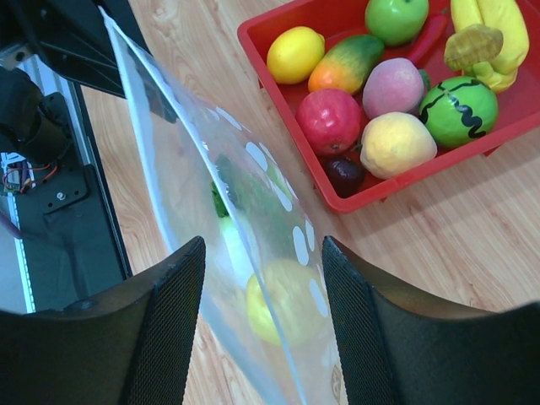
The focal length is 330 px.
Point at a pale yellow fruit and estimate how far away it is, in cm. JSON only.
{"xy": [398, 143], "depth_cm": 34.9}
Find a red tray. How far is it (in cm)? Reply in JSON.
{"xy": [338, 20], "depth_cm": 47.6}
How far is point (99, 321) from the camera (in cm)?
5.7
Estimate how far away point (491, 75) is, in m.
0.373
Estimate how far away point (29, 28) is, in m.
0.167
